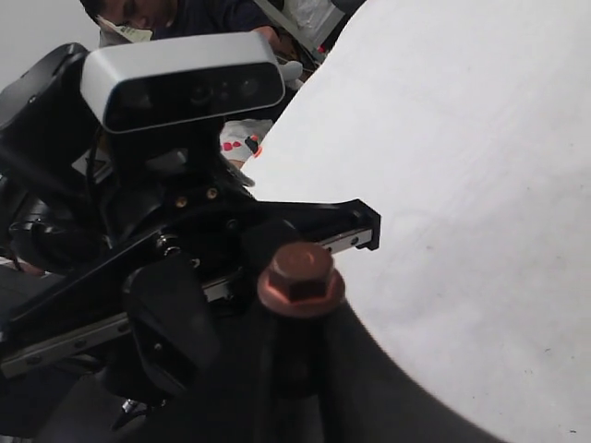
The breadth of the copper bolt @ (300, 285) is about 0.8 inches.
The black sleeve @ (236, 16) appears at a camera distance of 52.4 inches.
